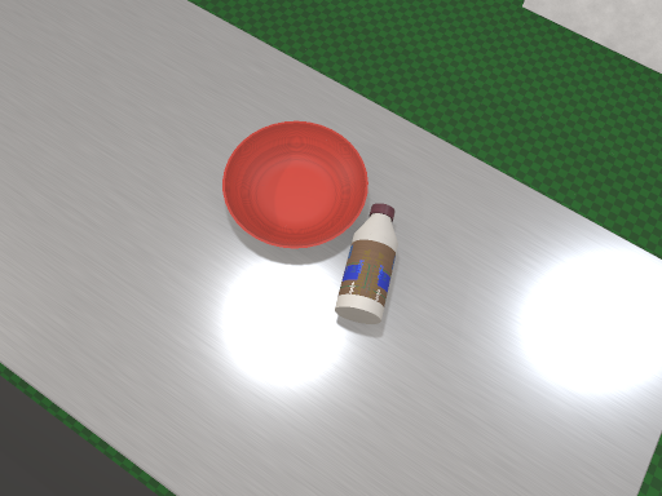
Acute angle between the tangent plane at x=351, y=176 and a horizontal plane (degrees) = 42
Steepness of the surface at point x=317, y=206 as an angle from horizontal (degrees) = 0
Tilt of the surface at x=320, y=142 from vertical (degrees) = 46
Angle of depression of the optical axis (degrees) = 67
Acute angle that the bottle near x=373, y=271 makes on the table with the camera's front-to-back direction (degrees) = 9
